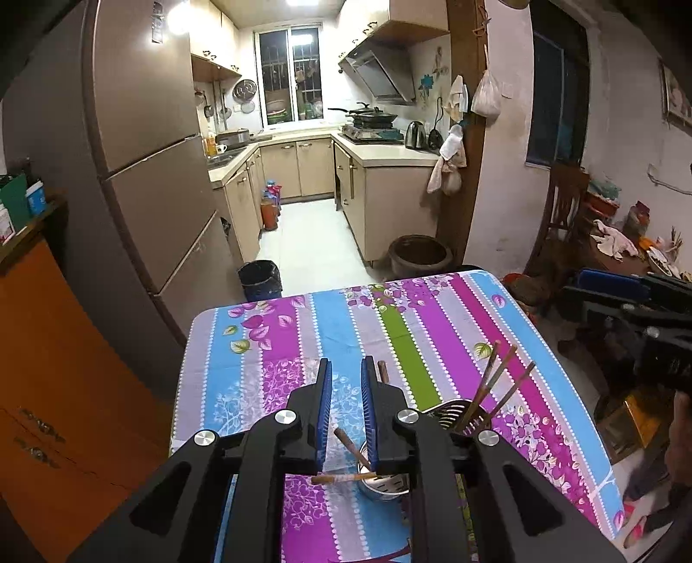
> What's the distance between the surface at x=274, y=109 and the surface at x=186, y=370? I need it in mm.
Around 3322mm.
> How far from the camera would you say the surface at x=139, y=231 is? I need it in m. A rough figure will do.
About 0.52m from the camera.
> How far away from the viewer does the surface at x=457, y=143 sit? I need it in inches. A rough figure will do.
It's 46in away.
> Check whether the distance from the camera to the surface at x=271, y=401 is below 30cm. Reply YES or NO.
NO
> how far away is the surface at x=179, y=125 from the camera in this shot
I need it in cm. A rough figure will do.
Its depth is about 63cm.
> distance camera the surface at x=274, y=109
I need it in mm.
2636mm or so.
